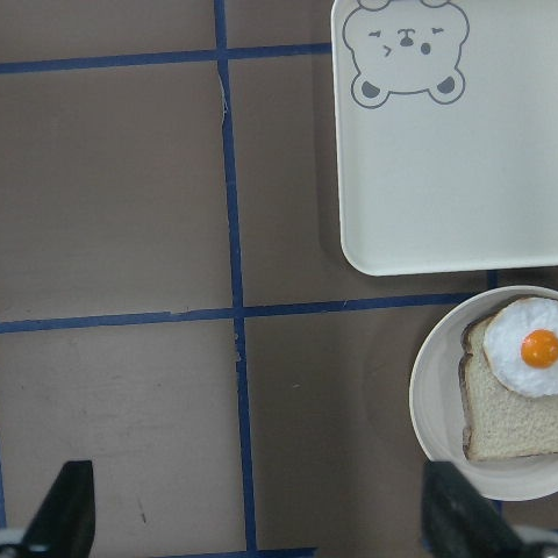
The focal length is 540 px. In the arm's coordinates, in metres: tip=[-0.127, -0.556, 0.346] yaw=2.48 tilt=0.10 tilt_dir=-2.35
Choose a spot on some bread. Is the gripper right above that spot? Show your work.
Bread: at (509, 424)
Spot straight below the gripper: (224, 335)
Offset right in the picture ≈ 0.259 m
Offset up in the picture ≈ -0.084 m
Picture right, in the arm's axes = (cos(yaw), sin(yaw)) = (cos(2.48), sin(2.48)) = (-0.789, 0.614)
Picture up, in the arm's axes = (-sin(yaw), cos(yaw)) = (-0.614, -0.789)
Move = offset right · picture right + offset up · picture up = 0.259 · (-0.789, 0.614) + (-0.084) · (-0.614, -0.789) = (-0.153, 0.225) m
Goal = tip + move = (-0.127, -0.556) + (-0.153, 0.225) = (-0.280, -0.331) m
Distance to move = √((-0.153)² + 0.225²) = 0.272 m
Lined up (within 0.02 m)? 0.272 ≥ 0.02, so no
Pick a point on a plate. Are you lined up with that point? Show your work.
Plate: at (435, 400)
Spot straight below the gripper: (224, 335)
Offset right in the picture ≈ 0.197 m
Offset up in the picture ≈ -0.064 m
Picture right, in the arm's axes = (cos(yaw), sin(yaw)) = (cos(2.48), sin(2.48)) = (-0.789, 0.614)
Picture up, in the arm's axes = (-sin(yaw), cos(yaw)) = (-0.614, -0.789)
Move = offset right · picture right + offset up · picture up = 0.197 · (-0.789, 0.614) + (-0.064) · (-0.614, -0.789) = (-0.116, 0.171) m
Goal = tip + move = (-0.127, -0.556) + (-0.116, 0.171) = (-0.243, -0.385) m
Distance to move = √((-0.116)² + 0.171²) = 0.207 m
Lined up (within 0.02 m)? 0.207 ≥ 0.02, so no
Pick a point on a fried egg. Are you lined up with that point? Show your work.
Fried egg: at (533, 337)
Spot straight below the gripper: (224, 335)
Offset right in the picture ≈ 0.275 m
Offset up in the picture ≈ -0.003 m
Picture right, in the arm's axes = (cos(yaw), sin(yaw)) = (cos(2.48), sin(2.48)) = (-0.789, 0.614)
Picture up, in the arm's axes = (-sin(yaw), cos(yaw)) = (-0.614, -0.789)
Move = offset right · picture right + offset up · picture up = 0.275 · (-0.789, 0.614) + (-0.003) · (-0.614, -0.789) = (-0.215, 0.171) m
Goal = tip + move = (-0.127, -0.556) + (-0.215, 0.171) = (-0.342, -0.385) m
Distance to move = √((-0.215)² + 0.171²) = 0.275 m
Lined up (within 0.02 m)? 0.275 ≥ 0.02, so no
